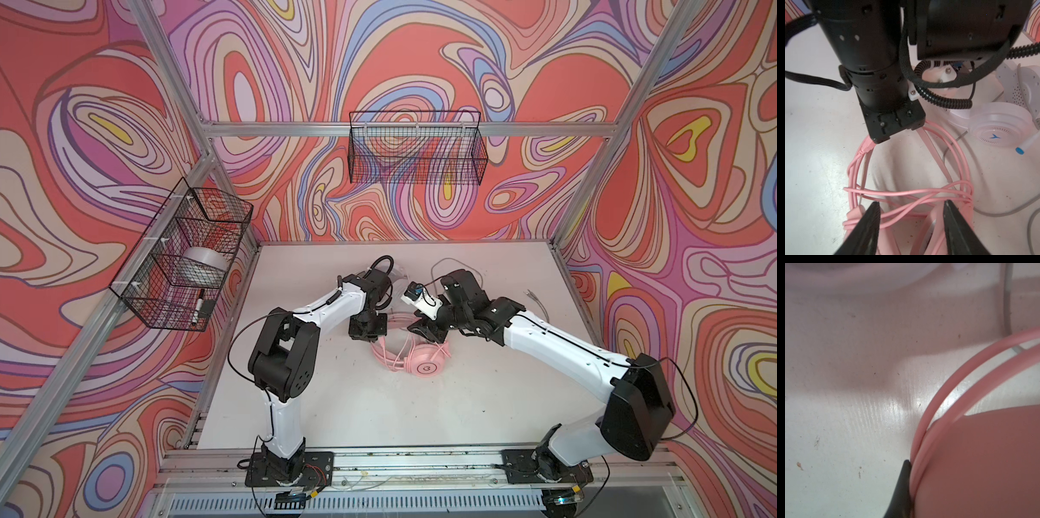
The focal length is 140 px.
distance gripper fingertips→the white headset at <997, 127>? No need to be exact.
187mm.
